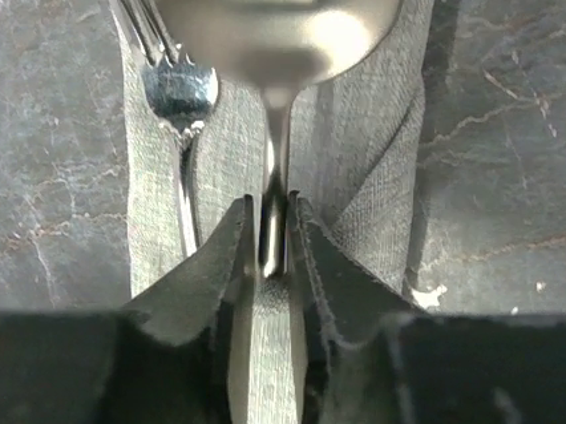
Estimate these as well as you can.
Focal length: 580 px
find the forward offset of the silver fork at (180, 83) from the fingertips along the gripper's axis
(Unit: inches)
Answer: approx. 1.7 in
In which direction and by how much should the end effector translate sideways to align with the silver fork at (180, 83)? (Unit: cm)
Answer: left 2.8 cm
